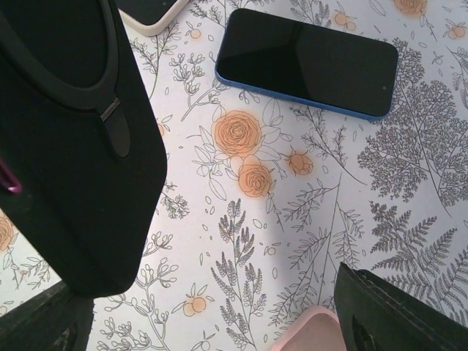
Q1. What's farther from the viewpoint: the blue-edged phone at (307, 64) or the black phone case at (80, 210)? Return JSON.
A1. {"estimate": "blue-edged phone"}

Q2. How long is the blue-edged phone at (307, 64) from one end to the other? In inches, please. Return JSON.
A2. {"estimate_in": 5.7}

